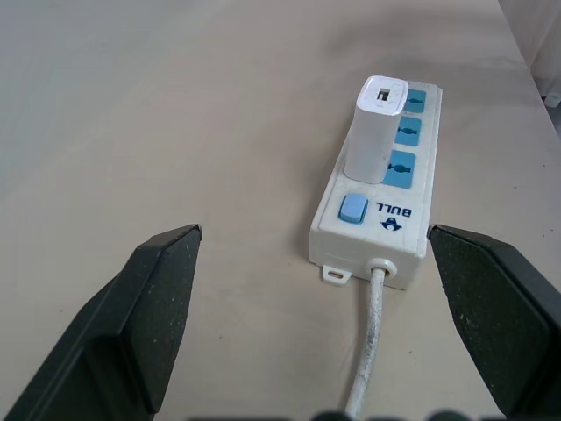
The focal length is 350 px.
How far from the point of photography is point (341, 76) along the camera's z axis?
0.33 metres

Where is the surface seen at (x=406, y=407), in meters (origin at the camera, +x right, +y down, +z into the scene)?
(0.053, 0.082, 0.143)

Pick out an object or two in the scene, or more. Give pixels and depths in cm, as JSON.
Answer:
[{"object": "blue switch", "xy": [351, 210], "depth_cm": 17.3}]

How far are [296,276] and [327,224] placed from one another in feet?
0.12

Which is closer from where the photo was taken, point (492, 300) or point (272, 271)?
point (492, 300)

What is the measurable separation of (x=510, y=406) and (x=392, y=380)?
0.301 ft

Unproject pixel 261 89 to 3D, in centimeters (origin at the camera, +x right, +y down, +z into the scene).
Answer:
(-1.8, -11.1, 31.6)

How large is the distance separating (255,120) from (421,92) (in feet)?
0.42

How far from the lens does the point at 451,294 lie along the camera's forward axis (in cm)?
9.0

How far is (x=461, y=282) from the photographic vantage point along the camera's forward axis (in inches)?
3.35

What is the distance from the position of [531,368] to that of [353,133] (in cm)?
13.2

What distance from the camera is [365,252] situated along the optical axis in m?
0.17

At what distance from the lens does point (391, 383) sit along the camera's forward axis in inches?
5.90

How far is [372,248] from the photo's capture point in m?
0.17

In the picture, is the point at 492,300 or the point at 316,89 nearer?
the point at 492,300

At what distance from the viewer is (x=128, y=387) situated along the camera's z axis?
0.210 feet

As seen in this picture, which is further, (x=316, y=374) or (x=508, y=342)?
(x=316, y=374)

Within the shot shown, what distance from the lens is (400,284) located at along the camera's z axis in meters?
0.18
